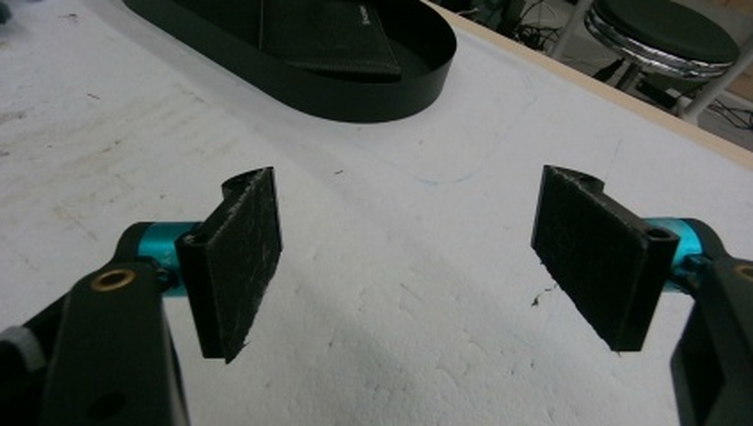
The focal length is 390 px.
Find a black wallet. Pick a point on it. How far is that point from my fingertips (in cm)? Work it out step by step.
Where the fingertips would meet: pixel (406, 235), depth ≈ 11.2 cm
Black wallet: pixel (322, 34), depth ≈ 28.3 cm
Ahead = object depth − fingertip depth = 28.3 − 11.2 = 17.1 cm
Right of the fingertips ≈ -4.8 cm
Down from the fingertips ≈ -13.8 cm
Straight-line distance = √(ahead² + right² + down²) = √(17.1² + (-4.8)² + (-13.8)²) = 22.5 cm
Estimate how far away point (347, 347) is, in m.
0.16
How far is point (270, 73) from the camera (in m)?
0.24
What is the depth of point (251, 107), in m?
0.24
